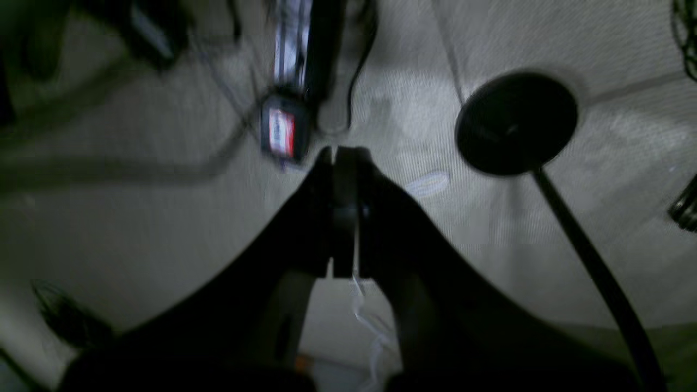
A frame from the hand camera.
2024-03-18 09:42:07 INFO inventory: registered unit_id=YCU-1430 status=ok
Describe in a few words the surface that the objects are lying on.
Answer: A pale grey, textured surface
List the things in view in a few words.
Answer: Gripper, round disc with handle, cables, small labelled box-like object
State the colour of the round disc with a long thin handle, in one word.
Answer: Black
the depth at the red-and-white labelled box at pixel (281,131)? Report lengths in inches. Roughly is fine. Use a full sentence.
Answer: The distance from the camera to the red-and-white labelled box at pixel (281,131) comes out to 23 in.
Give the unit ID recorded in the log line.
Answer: The unit ID recorded is YCU-1430.
